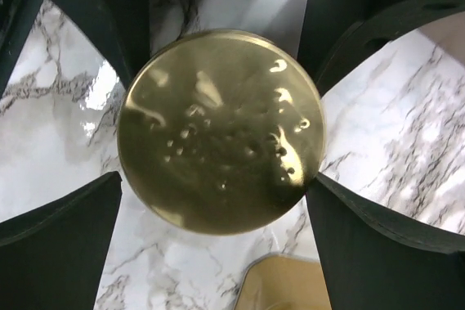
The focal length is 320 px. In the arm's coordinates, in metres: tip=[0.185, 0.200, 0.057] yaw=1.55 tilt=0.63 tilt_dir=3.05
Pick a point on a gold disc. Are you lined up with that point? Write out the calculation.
Gold disc: pixel (221, 129)
Where the gripper would land if it went straight down: (211, 179)
Gap right in the image ≈ 0.003 m
Gap up in the image ≈ 0.028 m
Image right, in the arm's axes = (cos(yaw), sin(yaw)) = (cos(1.55), sin(1.55)) = (0.021, 1.000)
Image up, in the arm's axes = (-sin(yaw), cos(yaw)) = (-1.000, 0.021)
Move = gap right · image right + gap up · image up = 0.003 · (0.021, 1.000) + 0.028 · (-1.000, 0.021) = (-0.028, 0.004) m
New position = tip + move = (0.185, 0.200) + (-0.028, 0.004) = (0.157, 0.204) m
Length of the move = √((-0.028)² + 0.004²) = 0.028 m
Lined up (within 0.02 m)? 0.028 ≥ 0.02, so no
